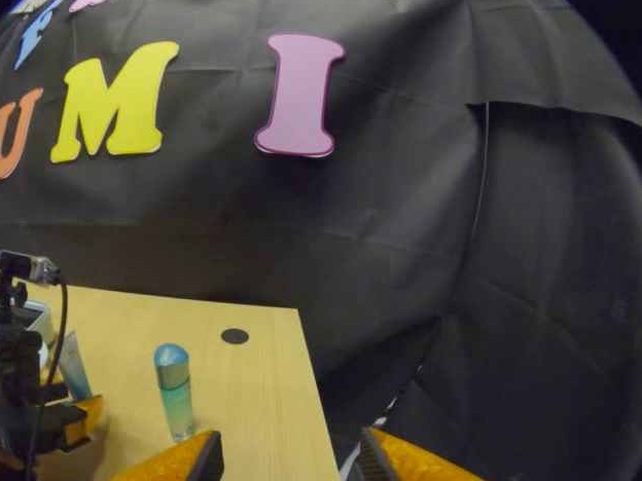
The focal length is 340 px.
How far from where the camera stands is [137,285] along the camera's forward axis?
28.63 inches

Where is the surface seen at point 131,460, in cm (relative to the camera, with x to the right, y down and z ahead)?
(-24.1, 30.4, 28.6)

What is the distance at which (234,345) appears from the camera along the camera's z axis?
60.7cm

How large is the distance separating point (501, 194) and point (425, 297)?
0.361 m

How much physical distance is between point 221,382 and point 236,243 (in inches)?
14.11

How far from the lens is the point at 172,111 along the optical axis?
25.57 inches

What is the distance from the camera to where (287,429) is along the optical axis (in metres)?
0.420

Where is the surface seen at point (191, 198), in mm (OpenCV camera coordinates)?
(-275, -114, 699)

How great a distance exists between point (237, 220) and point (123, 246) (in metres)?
0.280

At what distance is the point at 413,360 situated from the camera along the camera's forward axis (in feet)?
2.911

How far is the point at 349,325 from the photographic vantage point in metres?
0.835

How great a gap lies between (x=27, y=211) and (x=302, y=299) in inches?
30.74

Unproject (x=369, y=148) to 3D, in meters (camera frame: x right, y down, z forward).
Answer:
(0.112, -0.240, 0.739)

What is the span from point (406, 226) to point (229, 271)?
43.3 centimetres

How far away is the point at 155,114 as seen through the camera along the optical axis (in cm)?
64.4

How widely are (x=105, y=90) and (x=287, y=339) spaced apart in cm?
79.4

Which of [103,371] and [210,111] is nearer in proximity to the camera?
[103,371]

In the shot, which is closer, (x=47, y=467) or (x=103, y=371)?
(x=47, y=467)

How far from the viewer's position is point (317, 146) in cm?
71.3

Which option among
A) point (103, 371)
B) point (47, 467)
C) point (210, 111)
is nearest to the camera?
point (47, 467)

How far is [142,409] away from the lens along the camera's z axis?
1.285 feet

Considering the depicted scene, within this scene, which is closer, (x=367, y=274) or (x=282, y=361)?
(x=282, y=361)

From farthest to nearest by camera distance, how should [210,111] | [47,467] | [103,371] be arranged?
[210,111], [103,371], [47,467]
